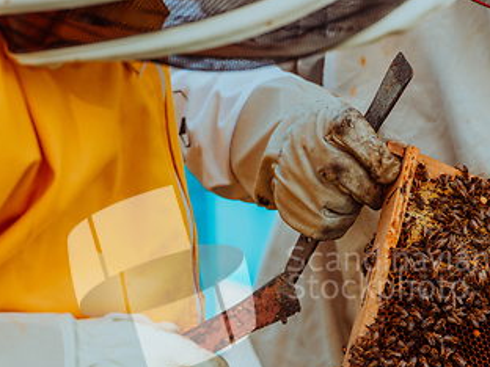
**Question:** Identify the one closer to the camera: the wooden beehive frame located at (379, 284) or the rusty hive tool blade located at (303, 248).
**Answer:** The wooden beehive frame, I think.

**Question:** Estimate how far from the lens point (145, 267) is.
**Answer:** That's 49.3 cm.

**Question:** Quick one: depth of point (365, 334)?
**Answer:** Approximately 44.8 cm.

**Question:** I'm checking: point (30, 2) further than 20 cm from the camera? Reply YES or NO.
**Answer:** YES

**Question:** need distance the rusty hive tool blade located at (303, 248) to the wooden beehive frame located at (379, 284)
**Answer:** I get 13.4 cm.

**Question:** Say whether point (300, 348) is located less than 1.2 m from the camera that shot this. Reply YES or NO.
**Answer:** YES

